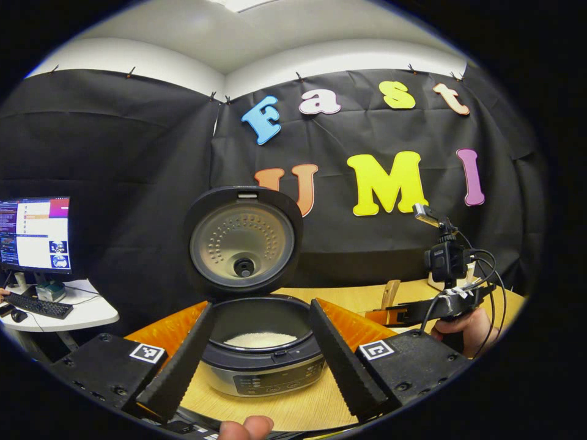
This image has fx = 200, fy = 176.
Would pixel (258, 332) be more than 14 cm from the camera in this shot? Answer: yep
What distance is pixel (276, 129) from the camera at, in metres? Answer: 0.905 m
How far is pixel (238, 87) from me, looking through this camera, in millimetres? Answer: 1390 mm
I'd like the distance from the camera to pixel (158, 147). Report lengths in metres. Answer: 0.715 m
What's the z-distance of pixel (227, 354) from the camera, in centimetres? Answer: 17.3 cm
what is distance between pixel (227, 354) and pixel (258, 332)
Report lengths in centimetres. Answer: 18.5 cm
